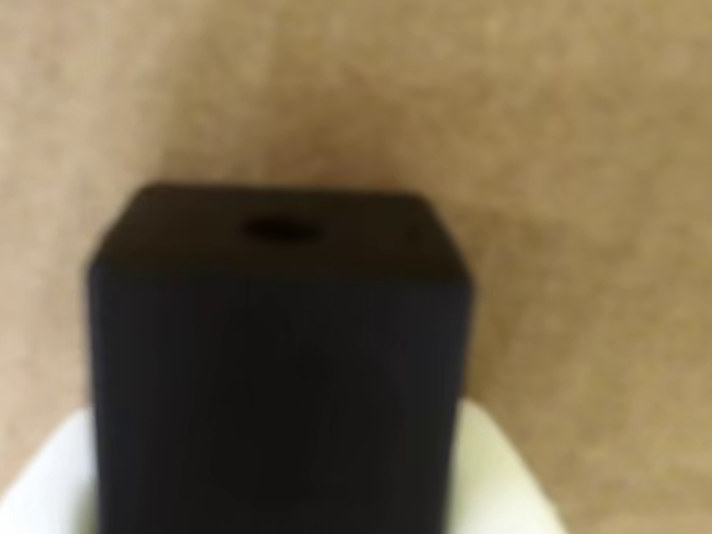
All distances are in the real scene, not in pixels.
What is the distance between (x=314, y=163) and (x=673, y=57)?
2.3cm

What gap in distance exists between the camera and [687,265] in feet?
0.34

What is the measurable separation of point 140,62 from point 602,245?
0.105ft

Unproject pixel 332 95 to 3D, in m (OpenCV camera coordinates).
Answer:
(-0.001, -0.011, 0.096)

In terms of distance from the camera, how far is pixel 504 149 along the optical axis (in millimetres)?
98

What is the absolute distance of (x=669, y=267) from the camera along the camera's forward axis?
0.10 meters

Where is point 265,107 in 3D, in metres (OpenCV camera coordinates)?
(-0.006, -0.010, 0.096)

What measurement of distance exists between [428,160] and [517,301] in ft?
0.04

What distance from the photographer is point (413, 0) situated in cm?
9.3

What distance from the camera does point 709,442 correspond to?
10.9cm

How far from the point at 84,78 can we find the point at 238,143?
0.01 metres

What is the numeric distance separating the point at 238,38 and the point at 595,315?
30mm

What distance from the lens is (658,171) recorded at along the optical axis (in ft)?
0.33

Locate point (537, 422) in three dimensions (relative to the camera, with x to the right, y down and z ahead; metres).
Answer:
(0.012, 0.011, 0.107)

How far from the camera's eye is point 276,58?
0.09 m

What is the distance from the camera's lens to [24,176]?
98 millimetres

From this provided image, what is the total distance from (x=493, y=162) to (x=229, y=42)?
18mm

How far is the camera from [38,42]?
94 millimetres
